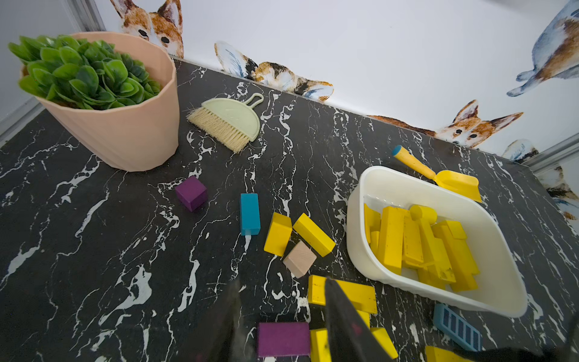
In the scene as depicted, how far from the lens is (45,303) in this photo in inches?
8.05

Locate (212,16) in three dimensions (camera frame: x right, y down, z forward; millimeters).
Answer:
(-147, -311, 420)

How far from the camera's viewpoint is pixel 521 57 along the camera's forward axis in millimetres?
410

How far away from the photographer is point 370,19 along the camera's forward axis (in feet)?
1.293

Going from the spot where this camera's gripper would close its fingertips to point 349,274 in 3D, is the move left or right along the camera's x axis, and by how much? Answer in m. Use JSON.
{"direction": "right", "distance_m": 0.096}

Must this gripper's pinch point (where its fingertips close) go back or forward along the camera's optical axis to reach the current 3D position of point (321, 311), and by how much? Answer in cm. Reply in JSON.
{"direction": "forward", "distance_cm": 16.4}

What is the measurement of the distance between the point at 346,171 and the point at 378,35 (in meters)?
0.269

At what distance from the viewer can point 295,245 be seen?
297mm

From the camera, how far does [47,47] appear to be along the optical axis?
19.7 cm

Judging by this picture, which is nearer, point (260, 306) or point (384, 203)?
point (260, 306)

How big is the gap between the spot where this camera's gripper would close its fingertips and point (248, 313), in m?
0.181

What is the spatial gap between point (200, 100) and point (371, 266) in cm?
39.7

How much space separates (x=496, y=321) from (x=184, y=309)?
1.474ft

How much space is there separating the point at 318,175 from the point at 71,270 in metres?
0.349

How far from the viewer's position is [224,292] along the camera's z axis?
0.245 m

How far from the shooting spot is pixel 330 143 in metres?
0.426

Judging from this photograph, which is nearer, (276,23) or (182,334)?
(182,334)

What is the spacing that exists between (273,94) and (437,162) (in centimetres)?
41.6

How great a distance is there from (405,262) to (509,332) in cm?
19.4

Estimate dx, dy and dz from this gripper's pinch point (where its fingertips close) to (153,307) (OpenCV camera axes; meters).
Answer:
(-0.142, 0.085, 0.127)

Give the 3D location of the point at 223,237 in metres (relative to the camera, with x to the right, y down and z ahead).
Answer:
(-0.083, 0.078, 0.278)

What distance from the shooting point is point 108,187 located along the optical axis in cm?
27.6

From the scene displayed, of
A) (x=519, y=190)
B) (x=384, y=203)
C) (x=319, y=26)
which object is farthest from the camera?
(x=519, y=190)

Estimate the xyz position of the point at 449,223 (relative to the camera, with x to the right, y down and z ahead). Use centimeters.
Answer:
(28.3, 7.5, 34.5)

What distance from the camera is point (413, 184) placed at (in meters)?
0.334

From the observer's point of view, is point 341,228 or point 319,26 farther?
point 319,26

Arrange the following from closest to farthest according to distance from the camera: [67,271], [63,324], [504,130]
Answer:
[63,324] < [67,271] < [504,130]
